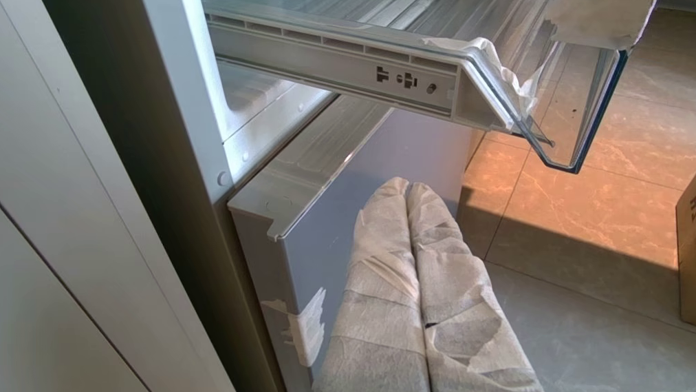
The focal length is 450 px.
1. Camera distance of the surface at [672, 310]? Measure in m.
1.139 m from the camera.
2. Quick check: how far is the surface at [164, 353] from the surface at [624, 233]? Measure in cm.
Just about 138.8 cm.
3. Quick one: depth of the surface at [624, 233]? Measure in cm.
133.8 cm or so.
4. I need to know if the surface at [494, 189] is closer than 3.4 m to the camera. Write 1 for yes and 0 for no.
1
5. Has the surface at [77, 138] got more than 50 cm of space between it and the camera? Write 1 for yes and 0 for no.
0
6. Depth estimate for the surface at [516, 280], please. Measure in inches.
About 48.6 in from the camera.
